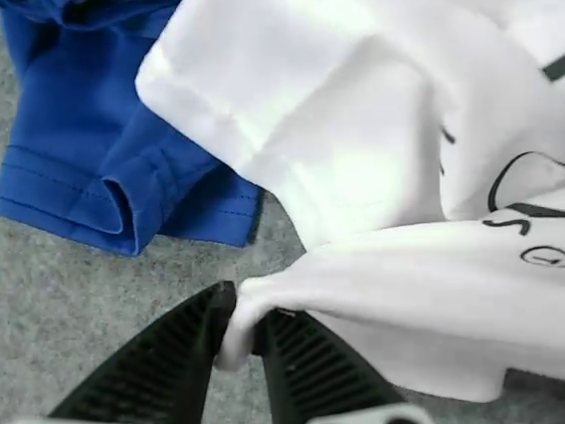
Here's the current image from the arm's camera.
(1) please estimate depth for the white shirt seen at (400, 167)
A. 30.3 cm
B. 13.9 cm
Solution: B
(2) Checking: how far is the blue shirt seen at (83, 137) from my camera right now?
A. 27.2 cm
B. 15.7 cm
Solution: B
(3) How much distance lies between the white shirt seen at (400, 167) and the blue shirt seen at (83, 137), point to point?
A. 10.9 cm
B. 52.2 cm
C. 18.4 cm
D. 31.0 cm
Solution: A
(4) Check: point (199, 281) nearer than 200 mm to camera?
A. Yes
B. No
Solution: A
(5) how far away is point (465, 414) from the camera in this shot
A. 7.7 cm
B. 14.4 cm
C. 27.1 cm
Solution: B
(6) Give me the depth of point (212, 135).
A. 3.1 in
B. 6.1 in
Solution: B
